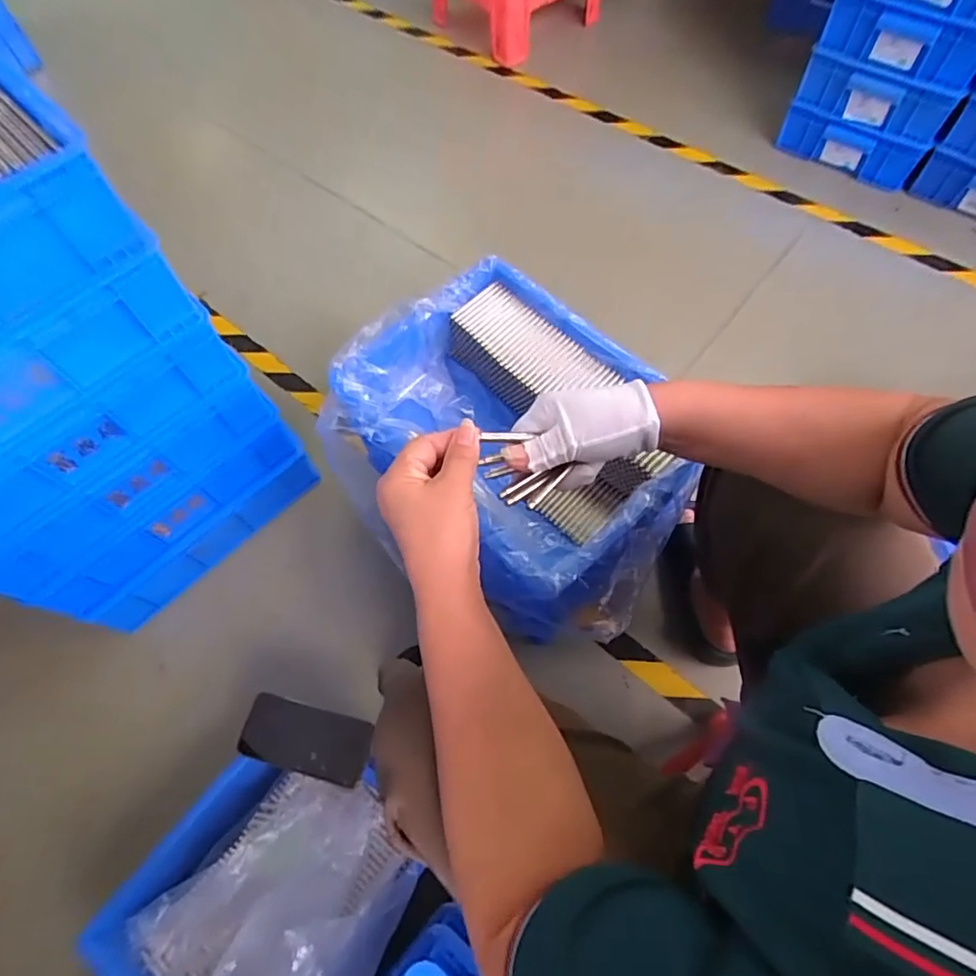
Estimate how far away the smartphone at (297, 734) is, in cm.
71.9
